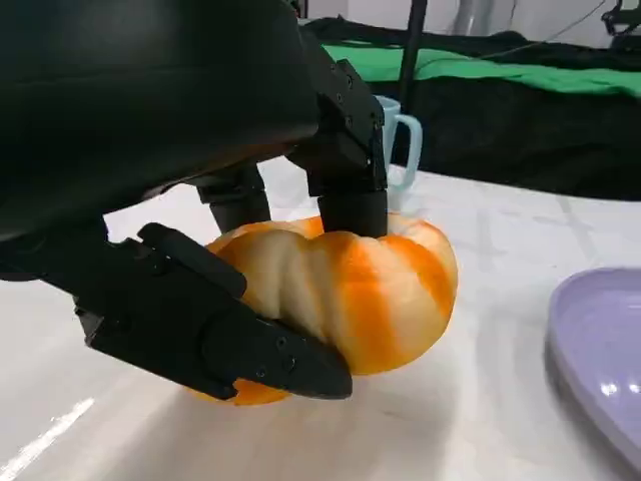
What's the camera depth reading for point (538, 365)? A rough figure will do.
Roughly 214 mm.
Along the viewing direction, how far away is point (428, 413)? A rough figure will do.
Roughly 183 mm.
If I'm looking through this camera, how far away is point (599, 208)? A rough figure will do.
Roughly 423 mm.
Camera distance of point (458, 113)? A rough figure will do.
Roughly 674 mm.
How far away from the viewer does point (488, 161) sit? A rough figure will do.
Roughly 683 mm.
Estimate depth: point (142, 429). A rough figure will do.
Roughly 166 mm.
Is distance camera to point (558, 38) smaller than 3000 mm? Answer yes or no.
Yes.
